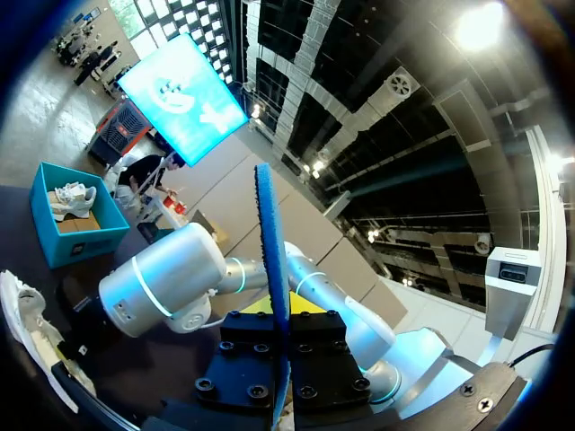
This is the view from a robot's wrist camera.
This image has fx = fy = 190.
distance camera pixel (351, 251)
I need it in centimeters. around 212.8 cm
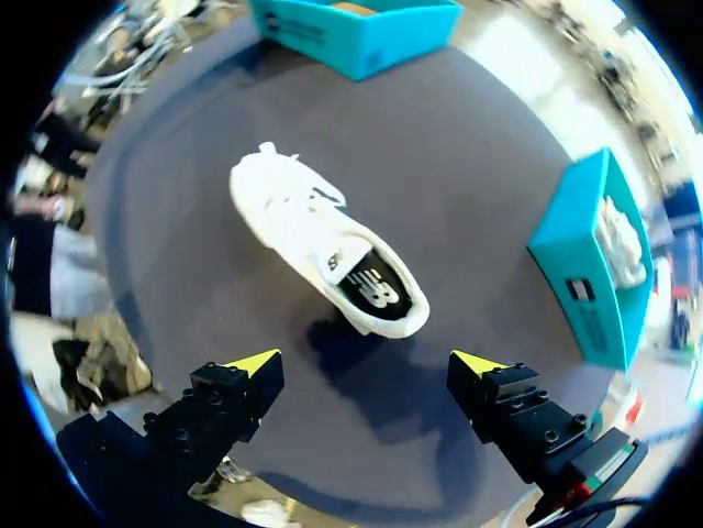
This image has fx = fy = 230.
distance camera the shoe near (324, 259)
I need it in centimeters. around 20.6 cm
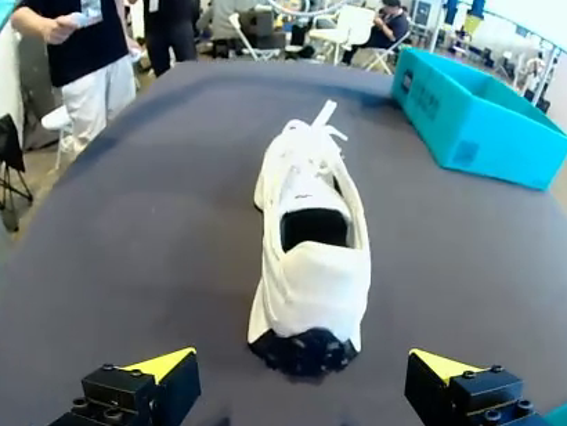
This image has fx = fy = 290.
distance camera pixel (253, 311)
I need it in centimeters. around 23.0 cm
